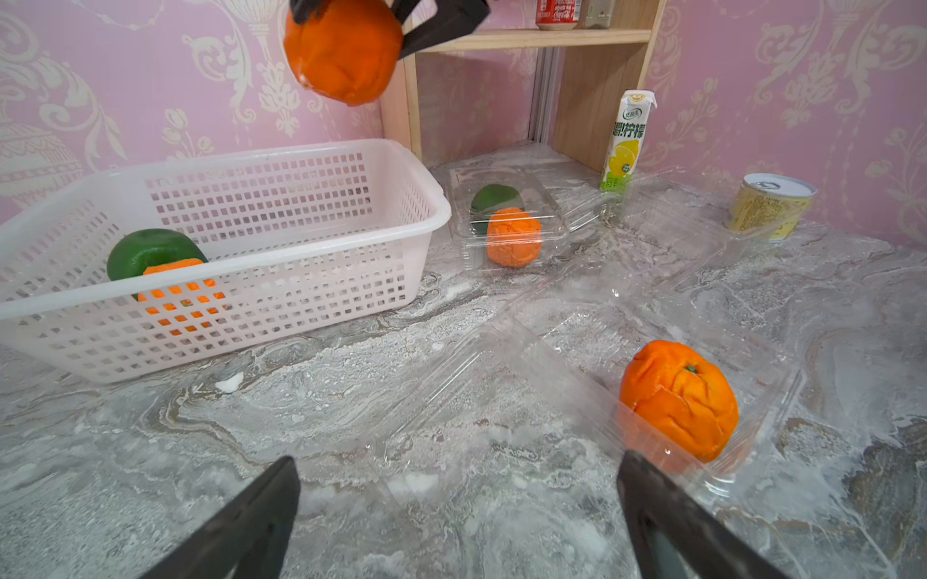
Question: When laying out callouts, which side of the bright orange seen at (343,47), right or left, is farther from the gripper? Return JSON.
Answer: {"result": "left"}

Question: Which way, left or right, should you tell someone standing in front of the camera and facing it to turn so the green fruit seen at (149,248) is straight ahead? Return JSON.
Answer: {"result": "right"}

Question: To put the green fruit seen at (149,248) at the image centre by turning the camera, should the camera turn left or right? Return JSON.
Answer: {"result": "left"}

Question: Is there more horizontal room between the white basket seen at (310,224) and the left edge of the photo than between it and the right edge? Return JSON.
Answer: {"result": "no"}

